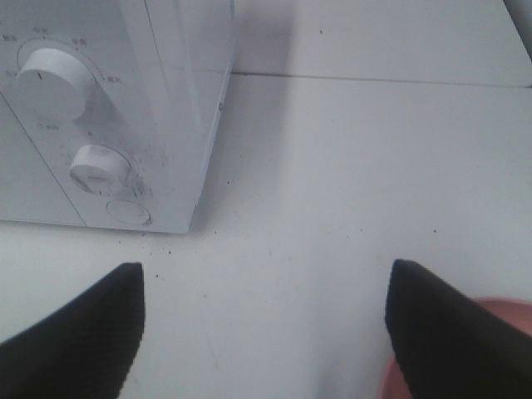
If a plan requires the round white knob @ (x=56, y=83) to be right of the gripper in the camera view, is that requirement met?
no
Would the round white knob appear on the left or right if this photo were shown mirrored?
right
If a grayscale depth render shows close things white and distant things black, which would be whiter, the round button @ (x=128, y=212) or the round white knob?
the round white knob
Moving straight from the camera at a steady speed, which of the round white knob or the round button @ (x=128, y=212) would be reached later?
the round button
If the camera had to dodge the round pink plate @ (x=514, y=311), which way should it dodge, right or left?
left
